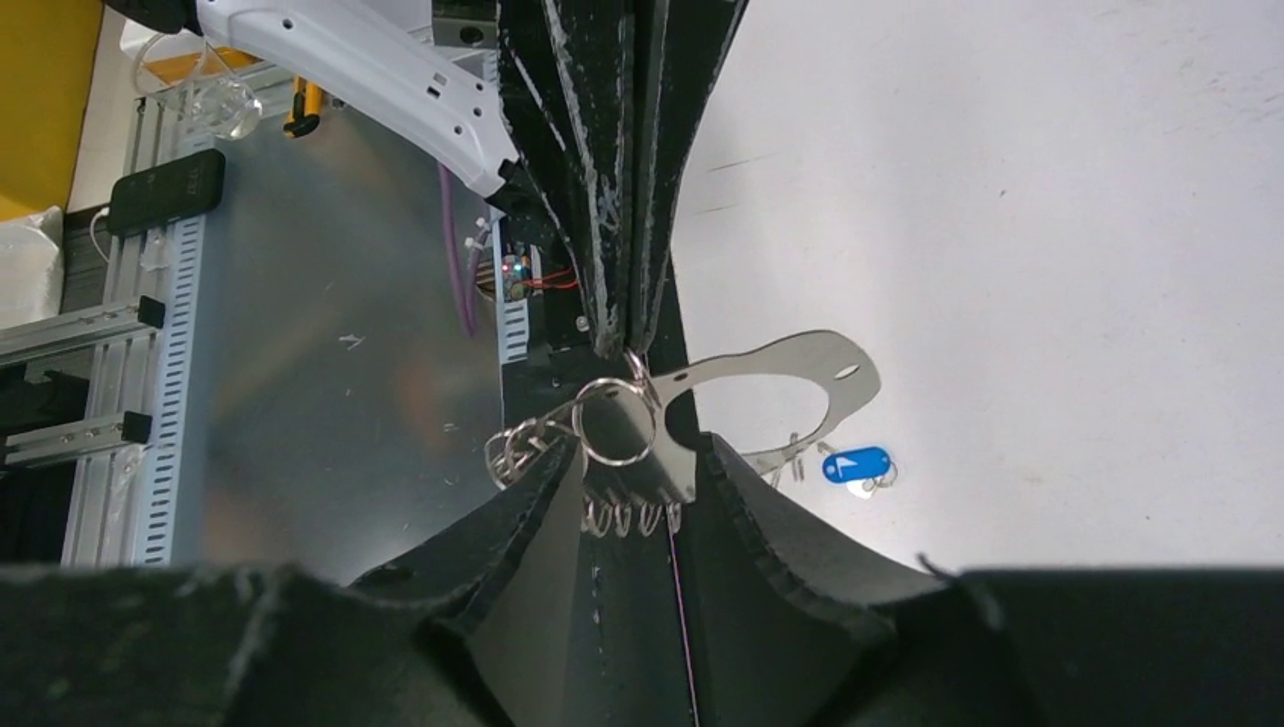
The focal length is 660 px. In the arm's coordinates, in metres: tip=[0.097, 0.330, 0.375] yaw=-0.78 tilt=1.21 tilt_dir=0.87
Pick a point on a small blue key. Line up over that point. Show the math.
Small blue key: at (853, 465)
Spot straight below the gripper: (750, 543)
Offset right in the image ~ 0.079 m
Offset up in the image ~ 0.054 m
Image right, in the arm's axes = (cos(yaw), sin(yaw)) = (cos(-0.78), sin(-0.78)) = (0.711, -0.703)
Image up, in the arm's axes = (-sin(yaw), cos(yaw)) = (0.703, 0.711)
Move = offset right * image right + offset up * image up = 0.079 * (0.711, -0.703) + 0.054 * (0.703, 0.711) = (0.094, -0.017) m
Target = tip + move = (0.097, 0.330) + (0.094, -0.017) = (0.191, 0.313) m
Distance to move = sqrt(0.094**2 + (-0.017)**2) = 0.096 m
Lined up to begin with (within 0.02 m)? 0.096 >= 0.02, so no
